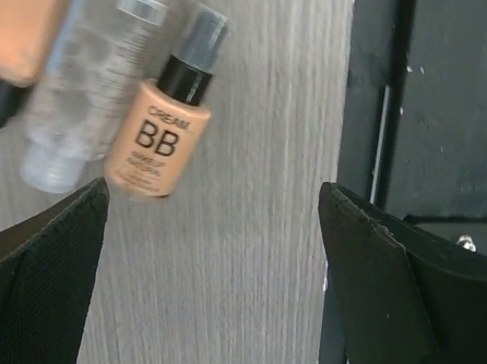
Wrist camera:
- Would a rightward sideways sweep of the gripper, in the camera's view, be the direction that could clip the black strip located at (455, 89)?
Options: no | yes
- yes
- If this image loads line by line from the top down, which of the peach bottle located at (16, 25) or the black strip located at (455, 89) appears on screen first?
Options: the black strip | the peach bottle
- the peach bottle
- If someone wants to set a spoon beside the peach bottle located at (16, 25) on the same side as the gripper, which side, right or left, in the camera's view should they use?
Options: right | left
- right
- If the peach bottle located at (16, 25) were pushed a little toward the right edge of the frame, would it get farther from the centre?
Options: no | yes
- no
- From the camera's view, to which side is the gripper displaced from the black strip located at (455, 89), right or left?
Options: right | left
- left
